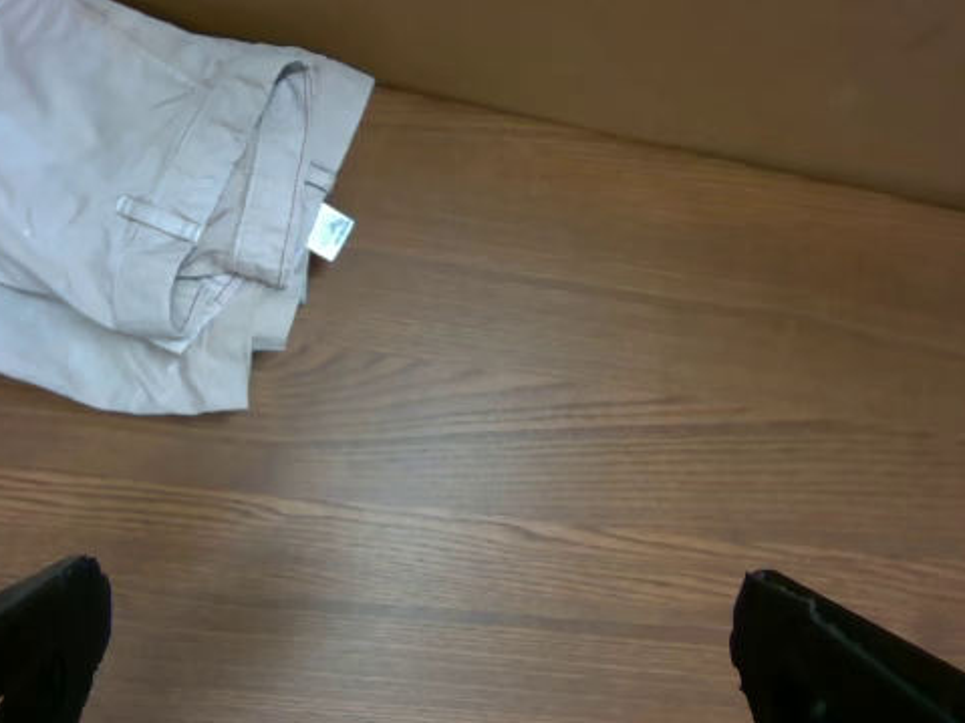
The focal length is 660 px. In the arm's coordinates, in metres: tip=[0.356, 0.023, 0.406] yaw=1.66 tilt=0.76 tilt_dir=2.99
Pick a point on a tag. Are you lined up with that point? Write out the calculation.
Tag: at (331, 230)
Where the gripper would land, going straight down: (299, 556)
Error right in the picture: about 0.006 m
Error up in the picture: about 0.236 m
Picture right, in the arm's axes = (cos(yaw), sin(yaw)) = (cos(1.66), sin(1.66)) = (-0.089, 0.996)
Picture up, in the arm's axes = (-sin(yaw), cos(yaw)) = (-0.996, -0.089)
Move = error right * picture right + error up * picture up = 0.006 * (-0.089, 0.996) + 0.236 * (-0.996, -0.089) = (-0.236, -0.015) m
Goal = tip + move = (0.356, 0.023) + (-0.236, -0.015) = (0.120, 0.008) m
Length of the move = sqrt((-0.236)^2 + (-0.015)^2) = 0.236 m
Lined up (within 0.02 m)? 0.236 >= 0.02, so no
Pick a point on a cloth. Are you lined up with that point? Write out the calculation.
Cloth: at (103, 196)
Where the gripper would land, going straight down: (299, 556)
Error right in the picture: about -0.144 m
Error up in the picture: about 0.224 m
Picture right, in the arm's axes = (cos(yaw), sin(yaw)) = (cos(1.66), sin(1.66)) = (-0.089, 0.996)
Picture up, in the arm's axes = (-sin(yaw), cos(yaw)) = (-0.996, -0.089)
Move = error right * picture right + error up * picture up = -0.144 * (-0.089, 0.996) + 0.224 * (-0.996, -0.089) = (-0.210, -0.163) m
Goal = tip + move = (0.356, 0.023) + (-0.210, -0.163) = (0.146, -0.140) m
Length of the move = sqrt((-0.210)^2 + (-0.163)^2) = 0.266 m
Lined up (within 0.02 m)? 0.266 >= 0.02, so no
